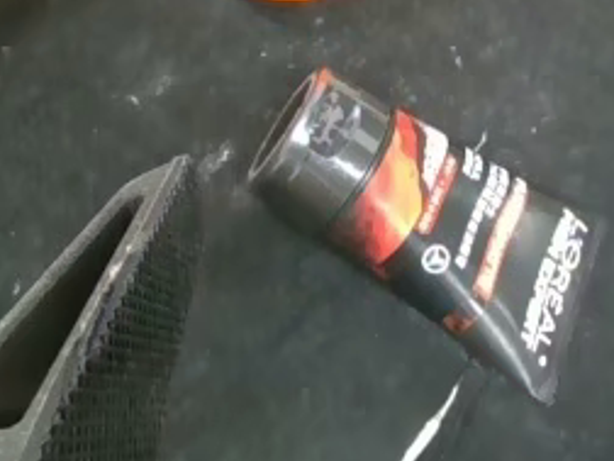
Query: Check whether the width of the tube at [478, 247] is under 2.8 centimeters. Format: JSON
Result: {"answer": false}
